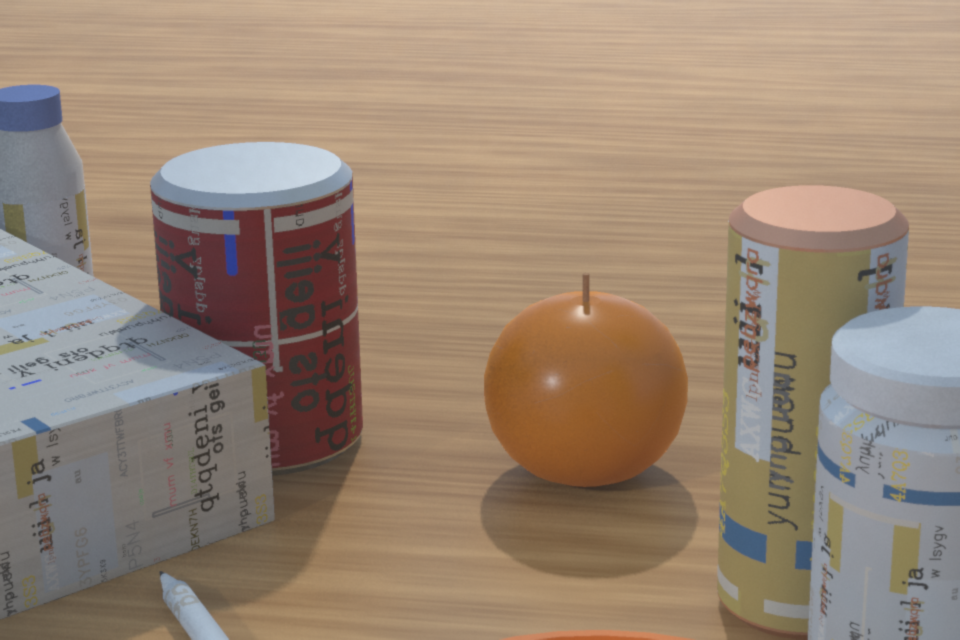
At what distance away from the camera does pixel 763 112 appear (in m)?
1.190

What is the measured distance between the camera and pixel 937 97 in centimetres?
121.7

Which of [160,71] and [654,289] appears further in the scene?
[160,71]

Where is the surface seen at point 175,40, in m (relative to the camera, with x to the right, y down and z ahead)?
(-0.221, -0.203, 1.403)

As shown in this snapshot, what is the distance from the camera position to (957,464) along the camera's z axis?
51.2 cm

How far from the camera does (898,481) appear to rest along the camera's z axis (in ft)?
1.697

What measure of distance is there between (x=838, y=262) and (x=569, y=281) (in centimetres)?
36.3

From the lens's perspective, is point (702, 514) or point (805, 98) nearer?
point (702, 514)

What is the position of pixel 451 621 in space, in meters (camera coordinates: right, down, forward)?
(-0.009, 0.096, 0.617)

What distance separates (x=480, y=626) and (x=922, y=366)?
176 millimetres

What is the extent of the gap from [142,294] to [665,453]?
29.3cm

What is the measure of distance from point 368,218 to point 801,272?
1.561 feet

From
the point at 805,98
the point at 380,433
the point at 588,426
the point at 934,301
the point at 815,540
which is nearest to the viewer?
the point at 815,540

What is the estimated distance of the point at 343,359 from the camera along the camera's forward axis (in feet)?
2.356

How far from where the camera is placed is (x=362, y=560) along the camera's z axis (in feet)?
2.154

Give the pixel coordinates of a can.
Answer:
[783, 375]

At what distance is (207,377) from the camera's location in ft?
2.137

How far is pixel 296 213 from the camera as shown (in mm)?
684
